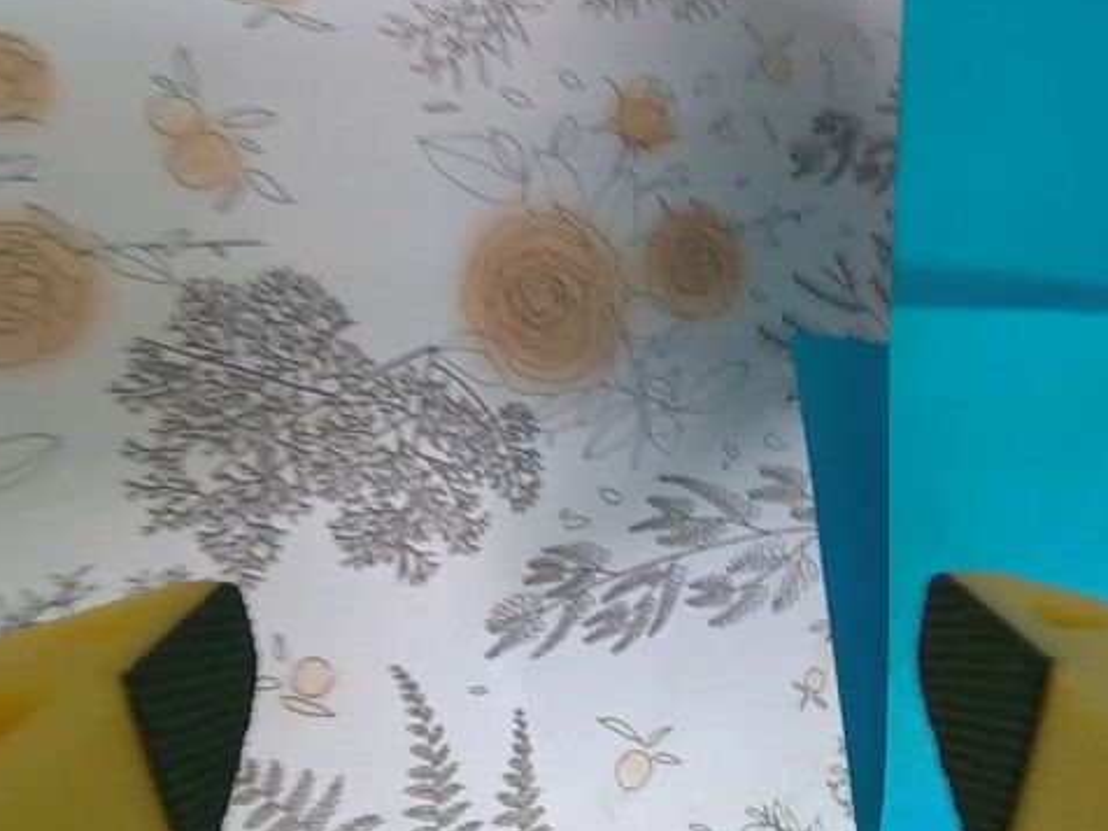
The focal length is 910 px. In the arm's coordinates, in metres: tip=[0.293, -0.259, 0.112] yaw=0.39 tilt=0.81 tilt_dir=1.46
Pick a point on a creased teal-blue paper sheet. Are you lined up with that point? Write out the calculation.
Creased teal-blue paper sheet: pixel (1095, 366)
Spot straight below the gripper: (358, 567)
Offset right in the picture ≈ 0.086 m
Offset up in the picture ≈ 0.031 m
Picture right, in the arm's axes = (cos(yaw), sin(yaw)) = (cos(0.39), sin(0.39)) = (0.925, 0.380)
Picture up, in the arm's axes = (-sin(yaw), cos(yaw)) = (-0.380, 0.925)
Move = offset right · picture right + offset up · picture up = 0.086 · (0.925, 0.380) + 0.031 · (-0.380, 0.925) = (0.068, 0.061) m
Goal = tip + move = (0.293, -0.259) + (0.068, 0.061) = (0.361, -0.198) m
Length of the move = √(0.068² + 0.061²) = 0.091 m
Lined up (within 0.02 m)? 0.091 ≥ 0.02, so no
